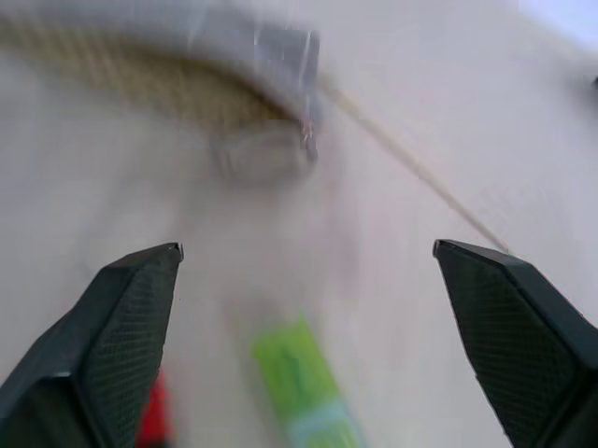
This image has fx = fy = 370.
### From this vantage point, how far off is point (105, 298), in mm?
Point (105, 298) sits about 65 millimetres away.

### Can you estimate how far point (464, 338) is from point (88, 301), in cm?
Straight line: 8.1 centimetres.

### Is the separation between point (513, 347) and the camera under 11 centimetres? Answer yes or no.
yes

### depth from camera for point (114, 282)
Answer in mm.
69 millimetres or so.

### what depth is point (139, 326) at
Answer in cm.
7.2 centimetres or so.

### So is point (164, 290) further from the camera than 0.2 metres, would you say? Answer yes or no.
no

